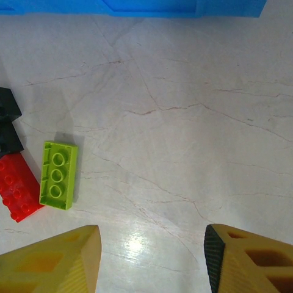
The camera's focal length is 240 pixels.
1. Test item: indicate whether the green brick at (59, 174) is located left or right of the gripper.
left
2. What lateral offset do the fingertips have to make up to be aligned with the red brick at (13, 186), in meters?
0.136 meters to the left
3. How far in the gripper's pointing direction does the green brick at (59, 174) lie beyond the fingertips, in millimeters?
132 millimeters
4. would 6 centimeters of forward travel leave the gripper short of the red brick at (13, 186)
yes
